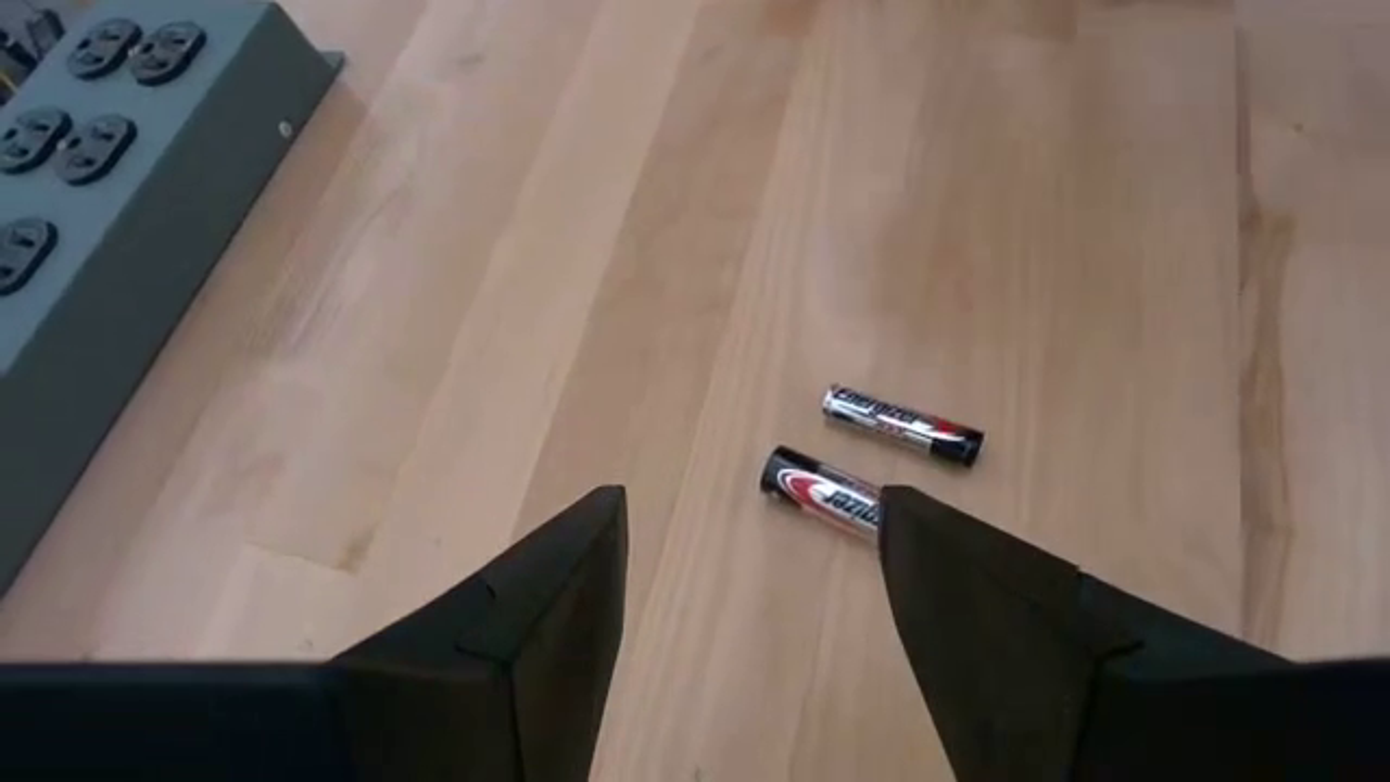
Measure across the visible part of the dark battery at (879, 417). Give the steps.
Real size ≈ 4.4 cm
Endpoints: (824, 399), (980, 451)
Size in pixels = √((980 - 824)² + (451 - 399)²) = 164 px
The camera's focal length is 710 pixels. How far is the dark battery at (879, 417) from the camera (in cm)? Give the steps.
Distance from the camera = focal length × real size / size in pixels = 710 × 4.4 / 164 = 19.0 cm
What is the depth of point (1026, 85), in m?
0.238
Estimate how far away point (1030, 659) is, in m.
0.068
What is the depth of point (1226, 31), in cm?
22.9
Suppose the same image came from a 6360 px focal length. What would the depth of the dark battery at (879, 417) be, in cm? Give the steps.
Distance from the camera = focal length × real size / size in pixels = 6360 × 4.4 / 164 = 170.6 cm
